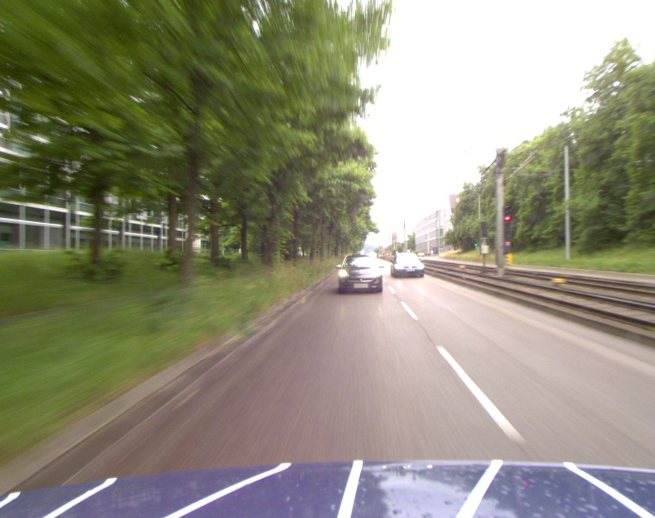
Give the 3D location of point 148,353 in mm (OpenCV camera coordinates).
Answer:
(-2342, 1246, 5688)

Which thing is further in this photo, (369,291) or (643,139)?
(643,139)

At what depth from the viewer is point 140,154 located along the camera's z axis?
47.1 feet

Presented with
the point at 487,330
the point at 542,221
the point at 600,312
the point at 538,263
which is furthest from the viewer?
the point at 542,221

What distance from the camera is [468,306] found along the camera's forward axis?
37.7 ft

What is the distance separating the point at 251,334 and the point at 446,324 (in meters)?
4.27

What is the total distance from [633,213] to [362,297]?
28.0 meters

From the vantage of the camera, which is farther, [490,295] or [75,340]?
[490,295]

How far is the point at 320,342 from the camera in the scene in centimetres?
777

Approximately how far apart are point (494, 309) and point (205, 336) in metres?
7.73

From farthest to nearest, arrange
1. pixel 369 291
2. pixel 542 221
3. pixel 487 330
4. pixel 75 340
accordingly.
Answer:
pixel 542 221
pixel 369 291
pixel 487 330
pixel 75 340

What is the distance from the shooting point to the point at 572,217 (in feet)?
123

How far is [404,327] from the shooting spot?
8.86m

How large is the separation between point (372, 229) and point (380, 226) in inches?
51.1

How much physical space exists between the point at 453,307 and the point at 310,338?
5.01 meters

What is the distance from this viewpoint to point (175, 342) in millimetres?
6094

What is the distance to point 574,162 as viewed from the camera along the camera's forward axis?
40810 mm

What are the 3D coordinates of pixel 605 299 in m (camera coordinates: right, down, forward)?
(8.69, 1.26, 12.17)

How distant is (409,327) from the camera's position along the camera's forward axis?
8861mm

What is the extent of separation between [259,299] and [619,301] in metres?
10.5

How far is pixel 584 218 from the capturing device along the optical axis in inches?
1333

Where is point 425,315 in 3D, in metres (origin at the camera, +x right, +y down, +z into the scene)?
(2.56, 1.44, 10.34)
